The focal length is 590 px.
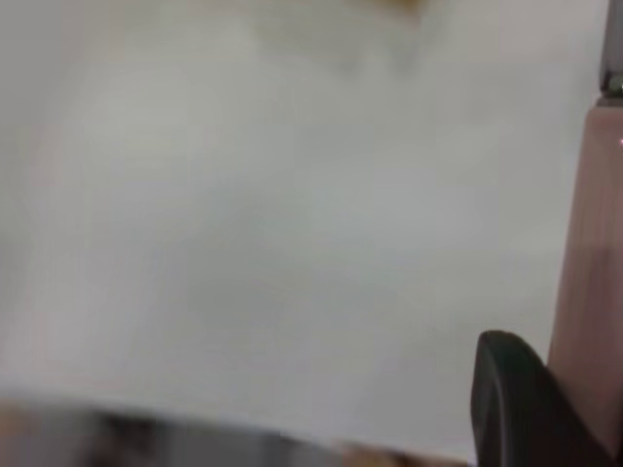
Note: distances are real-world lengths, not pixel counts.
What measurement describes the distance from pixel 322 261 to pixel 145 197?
0.089 m

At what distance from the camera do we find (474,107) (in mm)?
241

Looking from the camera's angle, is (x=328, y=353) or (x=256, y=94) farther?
(x=328, y=353)

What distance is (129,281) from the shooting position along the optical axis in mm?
283

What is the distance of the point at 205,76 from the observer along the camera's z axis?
0.714ft

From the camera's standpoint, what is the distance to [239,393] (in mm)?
359

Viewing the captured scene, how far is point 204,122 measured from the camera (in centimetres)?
23.0

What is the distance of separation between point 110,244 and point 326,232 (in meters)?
0.097

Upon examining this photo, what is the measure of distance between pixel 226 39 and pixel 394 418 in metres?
0.284

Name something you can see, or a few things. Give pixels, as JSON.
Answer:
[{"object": "pink spoon", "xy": [588, 252]}]

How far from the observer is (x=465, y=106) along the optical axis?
24.0 centimetres

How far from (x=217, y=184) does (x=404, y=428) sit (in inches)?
9.61

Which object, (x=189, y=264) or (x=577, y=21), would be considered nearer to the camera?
(x=577, y=21)

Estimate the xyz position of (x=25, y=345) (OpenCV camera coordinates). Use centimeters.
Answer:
(-14.8, 5.4, 30.5)

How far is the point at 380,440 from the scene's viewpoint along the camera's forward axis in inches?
16.44

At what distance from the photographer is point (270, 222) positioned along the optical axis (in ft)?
0.881

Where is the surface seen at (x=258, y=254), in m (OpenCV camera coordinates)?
(-0.028, 0.007, 0.281)

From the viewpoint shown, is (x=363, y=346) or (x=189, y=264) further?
(x=363, y=346)
